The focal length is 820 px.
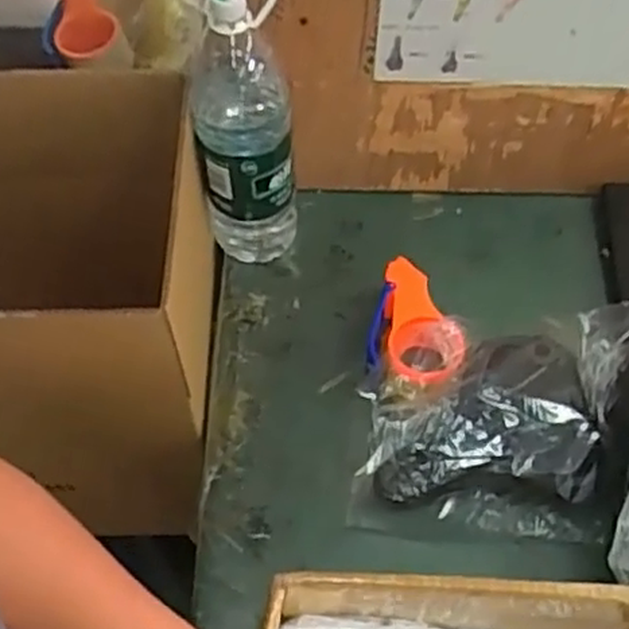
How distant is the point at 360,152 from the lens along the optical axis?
37.99 inches

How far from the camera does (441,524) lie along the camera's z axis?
0.806 meters

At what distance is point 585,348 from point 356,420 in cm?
25.1

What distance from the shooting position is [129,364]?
0.717 m

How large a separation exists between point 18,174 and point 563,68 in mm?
603

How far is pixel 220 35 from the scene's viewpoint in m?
0.774

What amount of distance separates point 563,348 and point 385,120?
0.313m

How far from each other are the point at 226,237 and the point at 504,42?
356 mm

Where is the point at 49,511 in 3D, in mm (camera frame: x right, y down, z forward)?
(-143, 106, 433)

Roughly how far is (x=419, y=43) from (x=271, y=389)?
15.03 inches

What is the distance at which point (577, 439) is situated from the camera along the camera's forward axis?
745 millimetres

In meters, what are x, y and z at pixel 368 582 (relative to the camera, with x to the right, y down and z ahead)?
(0.038, 0.189, 0.562)

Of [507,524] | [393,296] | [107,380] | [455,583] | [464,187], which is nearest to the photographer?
[455,583]

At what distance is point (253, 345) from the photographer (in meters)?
0.923

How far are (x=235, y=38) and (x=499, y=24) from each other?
0.249 m

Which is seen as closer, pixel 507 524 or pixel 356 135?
pixel 507 524

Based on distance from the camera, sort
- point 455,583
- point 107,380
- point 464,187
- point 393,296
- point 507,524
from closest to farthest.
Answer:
1. point 455,583
2. point 107,380
3. point 507,524
4. point 393,296
5. point 464,187

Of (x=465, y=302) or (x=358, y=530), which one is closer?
(x=358, y=530)

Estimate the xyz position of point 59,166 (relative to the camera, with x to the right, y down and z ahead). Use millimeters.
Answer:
(-283, -163, 933)

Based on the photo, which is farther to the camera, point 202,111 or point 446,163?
point 446,163

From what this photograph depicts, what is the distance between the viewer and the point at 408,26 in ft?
2.670

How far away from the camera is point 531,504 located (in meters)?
0.787

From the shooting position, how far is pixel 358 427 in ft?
2.786
